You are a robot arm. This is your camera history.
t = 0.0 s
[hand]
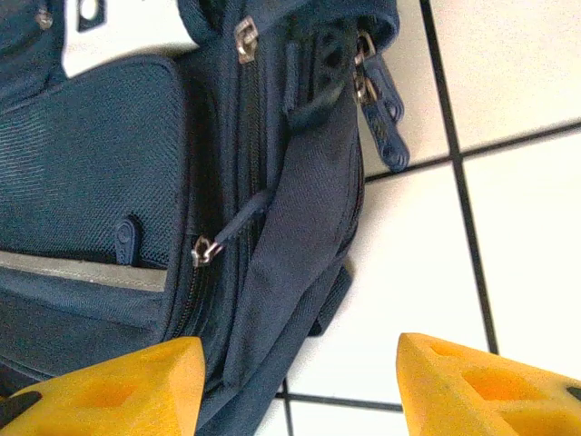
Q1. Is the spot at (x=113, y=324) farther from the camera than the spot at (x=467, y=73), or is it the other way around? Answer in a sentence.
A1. For the spot at (x=113, y=324) versus the spot at (x=467, y=73), the deeper object is the spot at (x=113, y=324).

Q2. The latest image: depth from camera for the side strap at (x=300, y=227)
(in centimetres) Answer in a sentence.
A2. The camera is separated from the side strap at (x=300, y=227) by 14 cm.

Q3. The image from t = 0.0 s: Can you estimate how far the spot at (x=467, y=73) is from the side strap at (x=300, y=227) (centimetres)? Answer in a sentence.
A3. The distance of the side strap at (x=300, y=227) from the spot at (x=467, y=73) is about 9 cm.

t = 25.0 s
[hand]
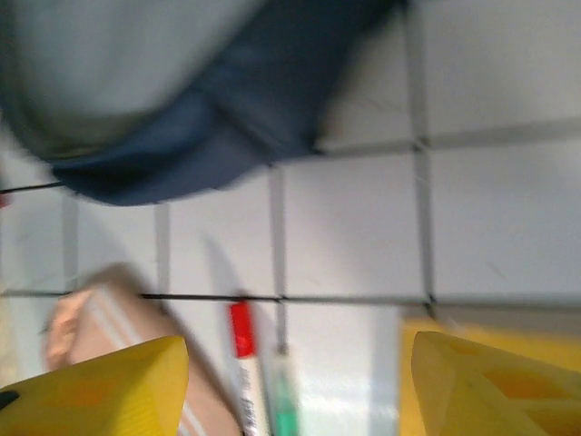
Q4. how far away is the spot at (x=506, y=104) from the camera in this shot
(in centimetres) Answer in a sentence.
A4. The estimated depth of the spot at (x=506, y=104) from the camera is 22 cm.

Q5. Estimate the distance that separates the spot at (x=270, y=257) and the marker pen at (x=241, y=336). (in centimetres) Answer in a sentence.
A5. The 3D distance between the spot at (x=270, y=257) and the marker pen at (x=241, y=336) comes to 6 cm.

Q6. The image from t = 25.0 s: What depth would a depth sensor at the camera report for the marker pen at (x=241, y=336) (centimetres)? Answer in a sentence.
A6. The camera's distance to the marker pen at (x=241, y=336) comes out to 25 cm.

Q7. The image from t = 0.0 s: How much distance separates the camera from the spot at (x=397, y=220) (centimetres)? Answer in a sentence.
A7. From the lens, the spot at (x=397, y=220) is about 16 cm away.

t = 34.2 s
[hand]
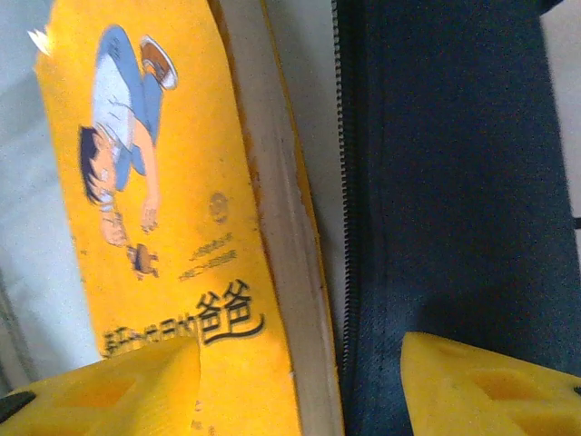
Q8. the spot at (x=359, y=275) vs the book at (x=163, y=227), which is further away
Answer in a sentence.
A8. Between the spot at (x=359, y=275) and the book at (x=163, y=227), the more distant from the lens is the book at (x=163, y=227).

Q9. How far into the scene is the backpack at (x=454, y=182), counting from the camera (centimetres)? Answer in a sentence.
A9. The estimated depth of the backpack at (x=454, y=182) from the camera is 9 cm.

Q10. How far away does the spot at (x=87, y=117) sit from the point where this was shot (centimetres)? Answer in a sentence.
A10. Relative to the camera, the spot at (x=87, y=117) sits at a depth of 16 cm.

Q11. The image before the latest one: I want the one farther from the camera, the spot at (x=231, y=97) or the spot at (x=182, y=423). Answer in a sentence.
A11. Comparing the spot at (x=231, y=97) with the spot at (x=182, y=423), the object at greater depth is the spot at (x=182, y=423).

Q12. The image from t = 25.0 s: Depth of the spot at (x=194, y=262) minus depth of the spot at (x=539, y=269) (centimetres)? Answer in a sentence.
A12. Measured from the camera, the spot at (x=194, y=262) sits behind the spot at (x=539, y=269) by 7 cm.

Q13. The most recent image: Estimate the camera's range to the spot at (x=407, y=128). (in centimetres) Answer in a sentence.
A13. The camera's distance to the spot at (x=407, y=128) comes out to 9 cm.

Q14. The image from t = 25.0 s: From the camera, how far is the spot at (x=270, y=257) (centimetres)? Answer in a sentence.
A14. In camera coordinates, the spot at (x=270, y=257) has a depth of 26 cm.

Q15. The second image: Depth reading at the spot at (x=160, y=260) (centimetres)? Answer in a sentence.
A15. The photo places the spot at (x=160, y=260) at a depth of 29 cm.

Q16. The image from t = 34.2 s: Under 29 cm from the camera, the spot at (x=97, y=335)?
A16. Yes

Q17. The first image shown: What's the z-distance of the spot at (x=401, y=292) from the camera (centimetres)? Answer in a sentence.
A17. Relative to the camera, the spot at (x=401, y=292) sits at a depth of 15 cm.

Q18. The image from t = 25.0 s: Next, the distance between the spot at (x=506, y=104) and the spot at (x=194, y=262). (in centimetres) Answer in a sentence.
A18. The segment joining the spot at (x=506, y=104) and the spot at (x=194, y=262) has a length of 24 cm.

